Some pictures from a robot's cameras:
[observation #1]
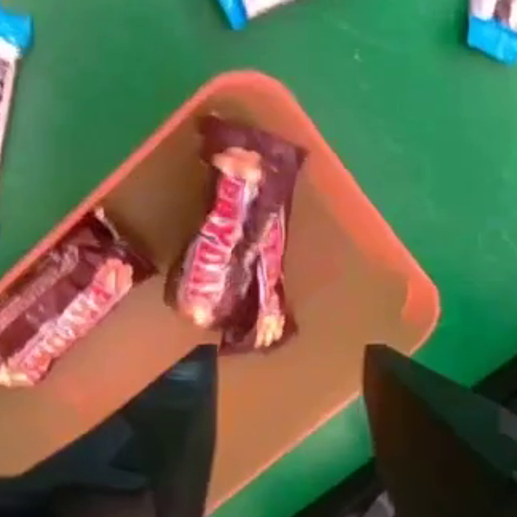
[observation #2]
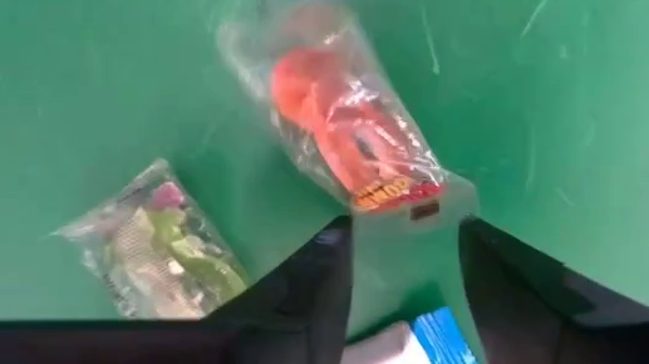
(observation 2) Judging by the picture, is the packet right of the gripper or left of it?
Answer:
Left
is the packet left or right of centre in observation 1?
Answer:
Right
